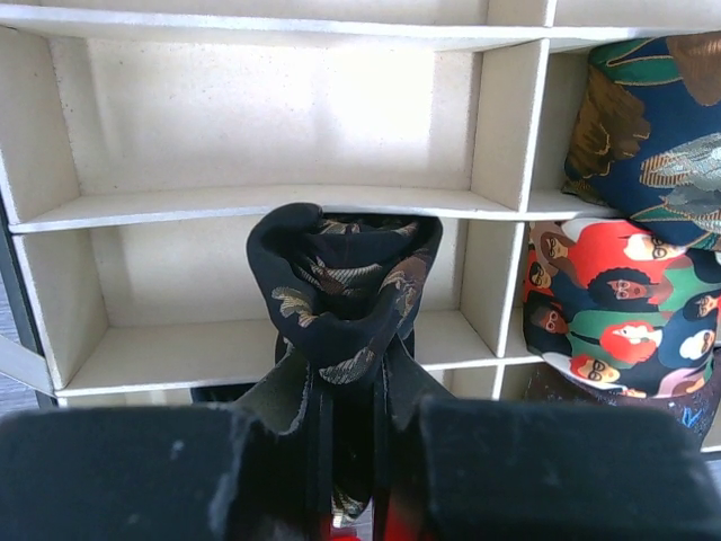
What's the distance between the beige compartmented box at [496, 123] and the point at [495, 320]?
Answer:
76 millimeters
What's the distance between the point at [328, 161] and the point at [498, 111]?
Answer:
68 millimeters
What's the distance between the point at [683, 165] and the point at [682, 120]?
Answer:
14 millimeters
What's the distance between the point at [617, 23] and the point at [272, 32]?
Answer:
140 millimeters
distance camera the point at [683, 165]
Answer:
138 millimeters
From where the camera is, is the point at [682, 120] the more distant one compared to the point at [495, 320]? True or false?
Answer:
false
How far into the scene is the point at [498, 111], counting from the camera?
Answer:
164 millimeters
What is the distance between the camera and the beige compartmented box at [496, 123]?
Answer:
167 millimeters
